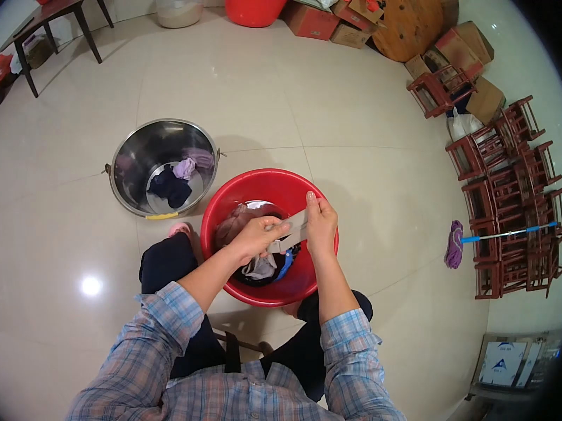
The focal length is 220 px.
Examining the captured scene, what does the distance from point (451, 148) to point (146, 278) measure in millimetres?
2562

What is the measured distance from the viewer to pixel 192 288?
1.037 feet

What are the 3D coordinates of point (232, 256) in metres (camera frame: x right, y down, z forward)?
(-0.084, 0.081, 0.368)

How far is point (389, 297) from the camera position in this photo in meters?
1.137

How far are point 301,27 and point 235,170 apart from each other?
1381 mm

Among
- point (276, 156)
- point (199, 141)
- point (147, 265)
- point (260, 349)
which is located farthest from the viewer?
point (276, 156)

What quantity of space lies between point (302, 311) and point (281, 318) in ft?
0.365

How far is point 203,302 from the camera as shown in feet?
1.052

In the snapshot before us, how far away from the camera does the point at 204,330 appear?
1.309 feet

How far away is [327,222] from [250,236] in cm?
14.7

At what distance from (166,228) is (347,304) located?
27.60 inches

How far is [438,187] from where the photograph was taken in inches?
59.39

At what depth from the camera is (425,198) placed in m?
1.403

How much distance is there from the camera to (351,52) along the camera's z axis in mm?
1573

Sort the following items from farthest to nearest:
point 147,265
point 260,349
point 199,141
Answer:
point 260,349, point 199,141, point 147,265

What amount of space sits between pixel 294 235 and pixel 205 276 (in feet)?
0.612

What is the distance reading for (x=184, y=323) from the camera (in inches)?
11.05

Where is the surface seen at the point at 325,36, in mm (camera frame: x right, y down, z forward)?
(436, -1502, 1398)

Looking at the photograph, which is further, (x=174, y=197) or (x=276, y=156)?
(x=276, y=156)

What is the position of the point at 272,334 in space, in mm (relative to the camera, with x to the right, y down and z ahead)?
(-23, 512, 791)

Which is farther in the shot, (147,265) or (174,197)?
(174,197)

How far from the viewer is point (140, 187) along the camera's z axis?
705 mm

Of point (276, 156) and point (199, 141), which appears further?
point (276, 156)
